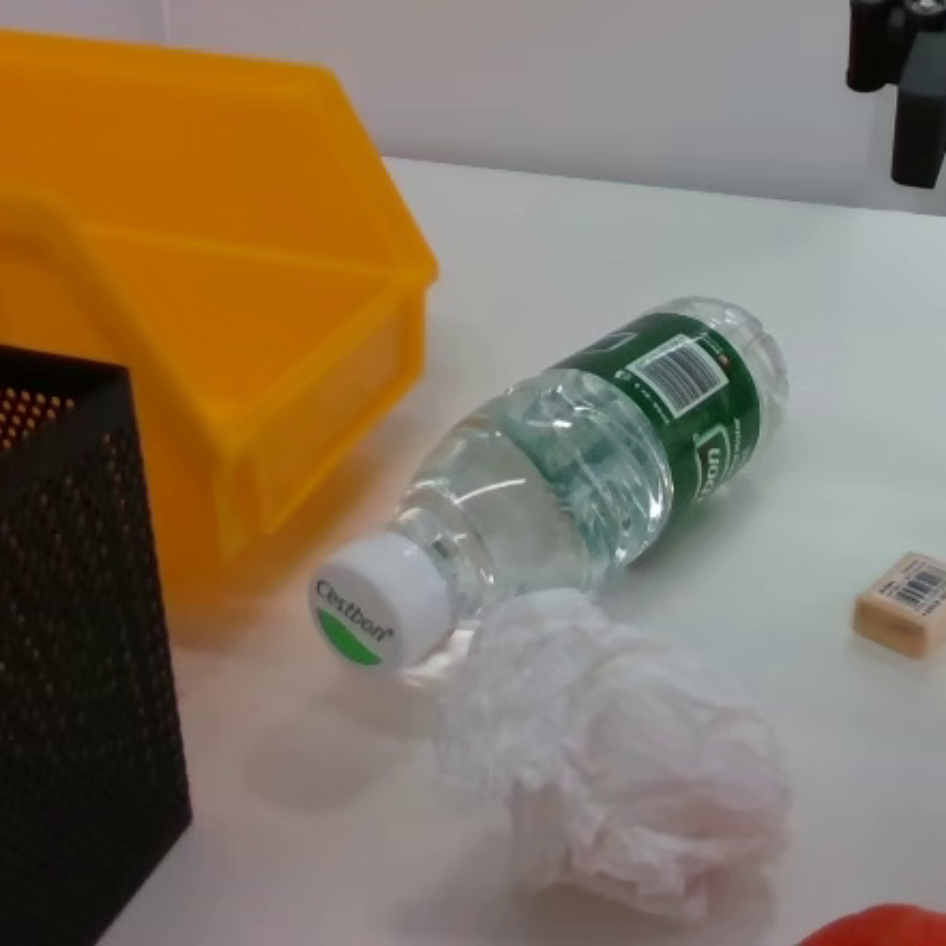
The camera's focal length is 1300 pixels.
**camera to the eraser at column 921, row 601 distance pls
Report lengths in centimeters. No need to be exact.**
35cm

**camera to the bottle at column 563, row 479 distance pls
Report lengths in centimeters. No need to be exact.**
34cm

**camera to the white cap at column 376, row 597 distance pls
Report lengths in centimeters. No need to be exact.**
30cm

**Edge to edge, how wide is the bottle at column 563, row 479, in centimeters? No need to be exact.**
6cm

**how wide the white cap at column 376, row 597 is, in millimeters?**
31mm

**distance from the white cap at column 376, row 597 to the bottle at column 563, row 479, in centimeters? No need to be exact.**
6cm

